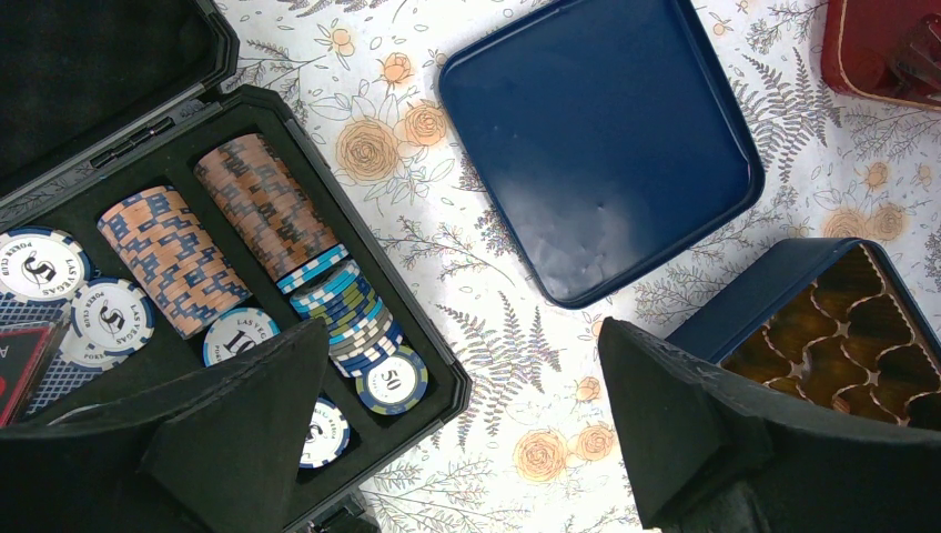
To group a napkin with the poker chip case at (109, 133), which side of the photo, left or right, should it be placed on?

left

Looking through the wrist camera, on which side of the gripper would you not find the blue lid: right or left?

left

